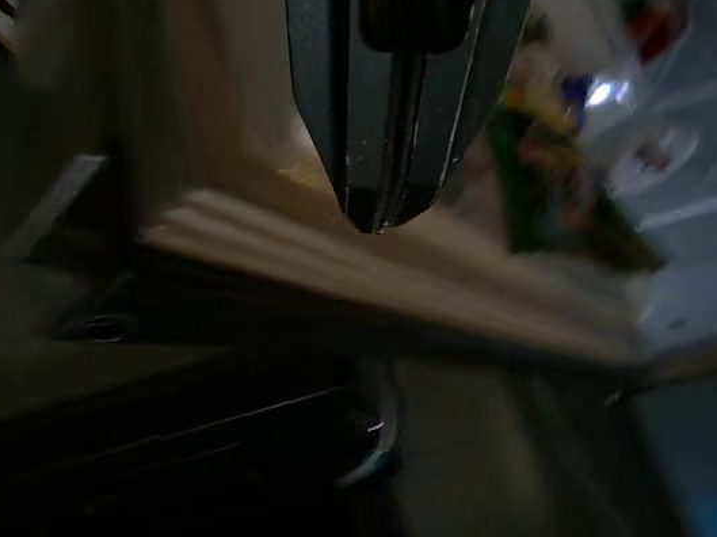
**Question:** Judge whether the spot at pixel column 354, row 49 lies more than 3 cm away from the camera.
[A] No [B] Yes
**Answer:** B

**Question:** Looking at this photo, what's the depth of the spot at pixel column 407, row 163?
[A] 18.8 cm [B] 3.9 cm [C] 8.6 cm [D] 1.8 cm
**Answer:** C

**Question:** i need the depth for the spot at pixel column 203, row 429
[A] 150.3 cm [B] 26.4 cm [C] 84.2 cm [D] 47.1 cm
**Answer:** D

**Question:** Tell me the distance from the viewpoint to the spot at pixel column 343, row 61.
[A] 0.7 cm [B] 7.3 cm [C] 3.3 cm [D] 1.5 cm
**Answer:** B

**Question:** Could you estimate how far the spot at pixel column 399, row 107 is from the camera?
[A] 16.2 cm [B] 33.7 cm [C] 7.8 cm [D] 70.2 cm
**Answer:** C

